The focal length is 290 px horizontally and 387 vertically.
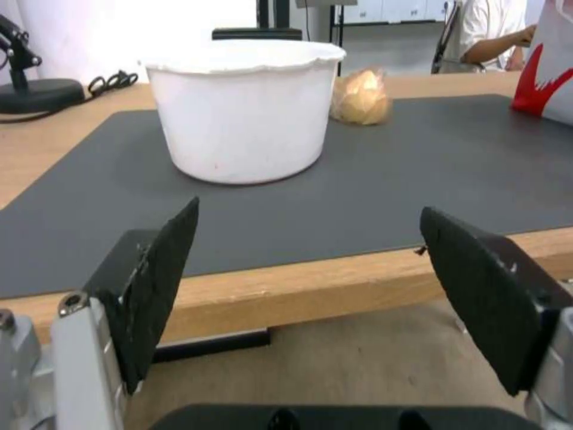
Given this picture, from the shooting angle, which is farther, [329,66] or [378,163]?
[378,163]

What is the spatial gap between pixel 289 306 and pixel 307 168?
16.4cm

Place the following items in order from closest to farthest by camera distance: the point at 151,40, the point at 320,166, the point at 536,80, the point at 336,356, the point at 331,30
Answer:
the point at 320,166 → the point at 536,80 → the point at 151,40 → the point at 336,356 → the point at 331,30

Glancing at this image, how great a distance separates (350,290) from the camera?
218 millimetres

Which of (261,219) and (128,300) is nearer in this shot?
(128,300)

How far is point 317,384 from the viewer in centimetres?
102.1

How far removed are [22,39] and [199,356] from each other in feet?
2.878

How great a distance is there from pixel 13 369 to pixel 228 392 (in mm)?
1037

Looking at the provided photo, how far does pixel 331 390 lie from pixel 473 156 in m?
0.820

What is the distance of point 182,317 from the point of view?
20.0 cm

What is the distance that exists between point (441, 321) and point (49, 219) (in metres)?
1.345

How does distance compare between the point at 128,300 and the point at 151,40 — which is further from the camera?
the point at 151,40

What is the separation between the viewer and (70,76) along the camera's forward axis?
0.717 meters

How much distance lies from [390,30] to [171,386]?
9.695 feet

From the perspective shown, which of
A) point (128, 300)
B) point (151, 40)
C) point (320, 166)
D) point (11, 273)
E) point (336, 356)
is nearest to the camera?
point (128, 300)

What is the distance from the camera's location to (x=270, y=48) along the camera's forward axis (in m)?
0.432

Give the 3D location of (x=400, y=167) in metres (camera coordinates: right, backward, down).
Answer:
(0.139, -0.350, -0.044)

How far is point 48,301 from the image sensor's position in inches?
7.70

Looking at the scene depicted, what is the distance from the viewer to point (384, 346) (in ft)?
3.718

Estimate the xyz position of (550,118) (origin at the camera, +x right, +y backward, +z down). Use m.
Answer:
(0.442, -0.480, -0.122)

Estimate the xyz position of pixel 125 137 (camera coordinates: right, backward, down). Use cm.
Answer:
(-23.8, -42.6, -8.7)

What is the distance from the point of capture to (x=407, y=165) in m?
0.353

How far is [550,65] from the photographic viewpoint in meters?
0.461
